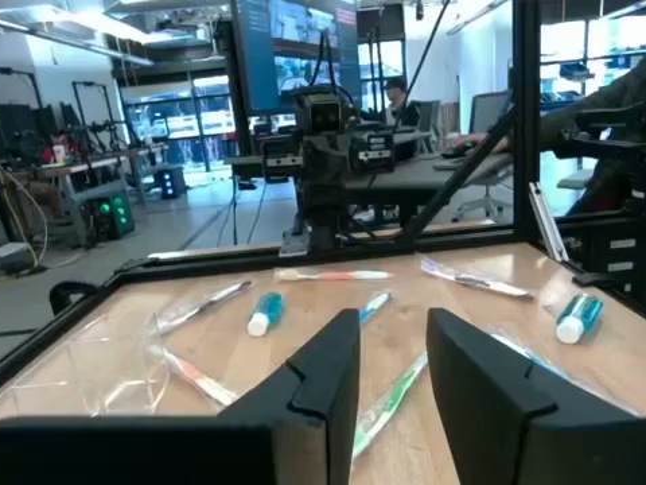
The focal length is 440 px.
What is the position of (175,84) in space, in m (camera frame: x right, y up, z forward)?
(-1.741, 1.879, 5.291)

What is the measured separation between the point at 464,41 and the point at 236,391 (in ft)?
16.366

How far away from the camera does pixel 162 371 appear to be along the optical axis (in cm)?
48.2

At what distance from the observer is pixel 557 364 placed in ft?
1.307

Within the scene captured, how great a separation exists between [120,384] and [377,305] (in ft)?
1.009

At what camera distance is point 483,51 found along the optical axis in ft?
14.617

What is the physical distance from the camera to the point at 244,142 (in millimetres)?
1277

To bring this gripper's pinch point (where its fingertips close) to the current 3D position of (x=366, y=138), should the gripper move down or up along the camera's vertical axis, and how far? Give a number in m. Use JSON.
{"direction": "up", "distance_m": 0.164}

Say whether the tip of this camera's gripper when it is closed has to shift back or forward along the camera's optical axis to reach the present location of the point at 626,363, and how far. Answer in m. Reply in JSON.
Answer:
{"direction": "forward", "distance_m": 0.275}

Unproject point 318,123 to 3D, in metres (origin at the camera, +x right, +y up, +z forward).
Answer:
(-0.006, 0.167, 0.613)

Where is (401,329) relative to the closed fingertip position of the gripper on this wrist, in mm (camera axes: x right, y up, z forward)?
(76, -82, 397)

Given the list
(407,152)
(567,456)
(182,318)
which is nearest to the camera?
(567,456)

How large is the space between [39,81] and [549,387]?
5882 millimetres

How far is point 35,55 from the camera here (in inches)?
188.71

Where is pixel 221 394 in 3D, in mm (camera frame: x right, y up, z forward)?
(-96, -144, 419)

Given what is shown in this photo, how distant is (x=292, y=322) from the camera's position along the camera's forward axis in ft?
1.831

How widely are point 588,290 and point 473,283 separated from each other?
144 millimetres

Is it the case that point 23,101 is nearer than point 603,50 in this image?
No

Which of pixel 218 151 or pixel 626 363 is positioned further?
pixel 218 151

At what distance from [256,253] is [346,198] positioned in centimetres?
19.7

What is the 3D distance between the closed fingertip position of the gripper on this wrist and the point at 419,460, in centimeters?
25.3

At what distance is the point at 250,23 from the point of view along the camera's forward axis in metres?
1.225

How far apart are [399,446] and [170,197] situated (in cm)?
579.2

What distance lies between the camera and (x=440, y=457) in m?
0.311

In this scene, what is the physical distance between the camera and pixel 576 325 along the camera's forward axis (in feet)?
1.401

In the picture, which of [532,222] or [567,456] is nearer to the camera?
[567,456]

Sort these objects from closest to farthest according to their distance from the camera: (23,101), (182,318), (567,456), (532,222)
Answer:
(567,456)
(182,318)
(532,222)
(23,101)
